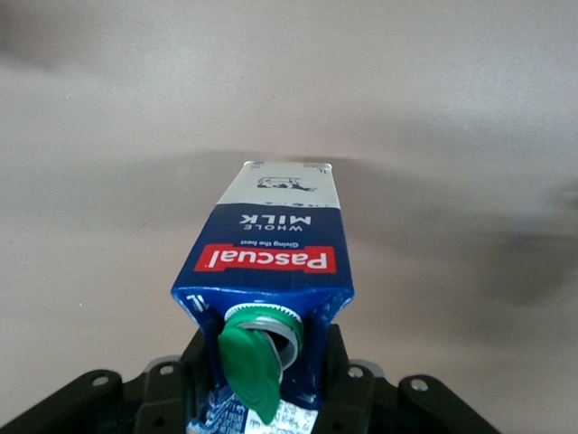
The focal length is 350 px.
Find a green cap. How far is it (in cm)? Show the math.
Pixel: (251, 362)
Edge pixels: (238, 397), (272, 308)
Size in the image = √((272 − 238)² + (397 − 308)²) = 95 px
Actual size ≈ 3.5 cm
Depth = focal length × actual size ÷ size in the image = 350 × 3.5 ÷ 95 = 12.9 cm
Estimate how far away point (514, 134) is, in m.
0.385
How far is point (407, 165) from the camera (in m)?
0.398
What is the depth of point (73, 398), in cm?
9.8
